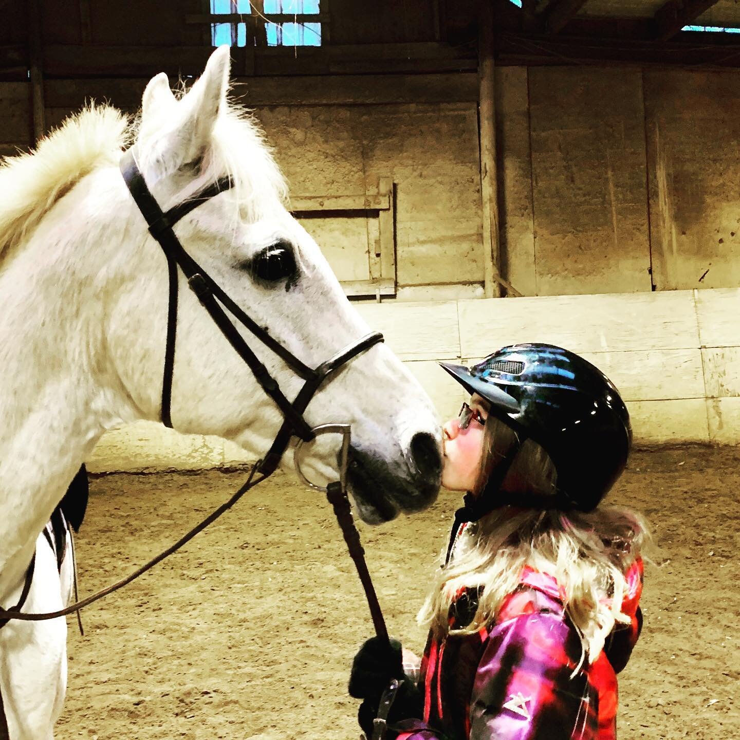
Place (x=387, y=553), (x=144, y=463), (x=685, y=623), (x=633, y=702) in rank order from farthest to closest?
(x=144, y=463) > (x=387, y=553) > (x=685, y=623) > (x=633, y=702)

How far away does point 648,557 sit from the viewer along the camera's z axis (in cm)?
123

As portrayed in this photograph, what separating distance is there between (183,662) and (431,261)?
4.76 metres

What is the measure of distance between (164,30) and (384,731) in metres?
7.15

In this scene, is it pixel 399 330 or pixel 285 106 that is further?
pixel 285 106

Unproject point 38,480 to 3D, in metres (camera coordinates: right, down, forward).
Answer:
(-0.56, 0.18, 1.06)

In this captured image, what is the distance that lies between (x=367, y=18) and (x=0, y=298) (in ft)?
21.6

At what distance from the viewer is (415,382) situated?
1.18 metres

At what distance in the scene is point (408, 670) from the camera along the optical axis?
126 centimetres

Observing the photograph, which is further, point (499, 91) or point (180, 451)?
point (499, 91)

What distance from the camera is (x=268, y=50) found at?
654 centimetres

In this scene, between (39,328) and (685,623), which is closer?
(39,328)

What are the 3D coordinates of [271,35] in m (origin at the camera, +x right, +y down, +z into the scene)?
(-1.02, -3.48, 6.57)

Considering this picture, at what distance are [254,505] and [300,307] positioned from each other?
3.61m

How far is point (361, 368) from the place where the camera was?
1.14 m

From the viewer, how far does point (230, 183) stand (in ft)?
3.66

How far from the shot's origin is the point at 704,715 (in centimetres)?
244

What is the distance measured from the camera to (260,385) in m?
1.14

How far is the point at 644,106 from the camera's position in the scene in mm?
6816

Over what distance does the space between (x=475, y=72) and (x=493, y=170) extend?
113cm

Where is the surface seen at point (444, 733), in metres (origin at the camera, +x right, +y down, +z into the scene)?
(0.12, 0.57, 0.99)

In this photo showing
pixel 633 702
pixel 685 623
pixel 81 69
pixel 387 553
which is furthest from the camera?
pixel 81 69

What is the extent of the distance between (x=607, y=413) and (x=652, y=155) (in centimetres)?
669
